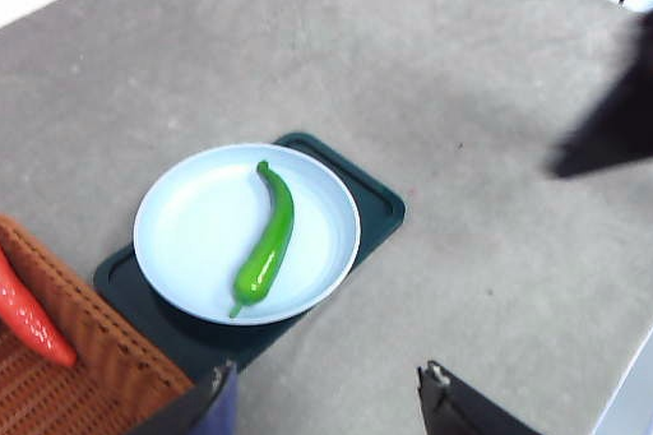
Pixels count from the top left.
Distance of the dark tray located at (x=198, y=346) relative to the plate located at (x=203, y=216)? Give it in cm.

My estimate is 13.9 centimetres.

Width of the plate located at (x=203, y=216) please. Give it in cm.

Looks like 20.1 centimetres.

